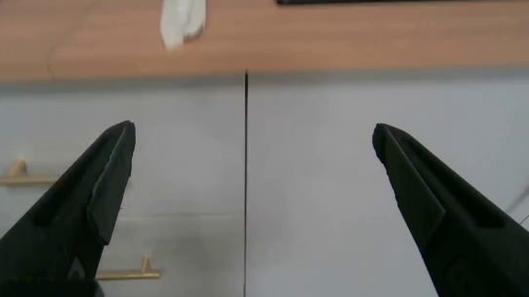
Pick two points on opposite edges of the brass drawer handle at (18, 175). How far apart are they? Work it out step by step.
Real size ≈ 2.9 cm
Edge pixels: (17, 160), (19, 185)
Size in the image = √((19 - 17)² + (185 - 160)²) = 25 px
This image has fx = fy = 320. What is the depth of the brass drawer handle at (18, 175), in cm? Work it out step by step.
Distance = focal length · real size / size in the image = 320 · 2.9 / 25 = 37.1 cm
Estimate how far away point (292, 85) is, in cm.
31.2
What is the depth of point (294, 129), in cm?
36.0
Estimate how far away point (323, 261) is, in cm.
64.1
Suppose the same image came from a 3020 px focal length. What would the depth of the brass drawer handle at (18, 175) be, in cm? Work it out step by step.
Distance = focal length · real size / size in the image = 3020 · 2.9 / 25 = 350.3 cm
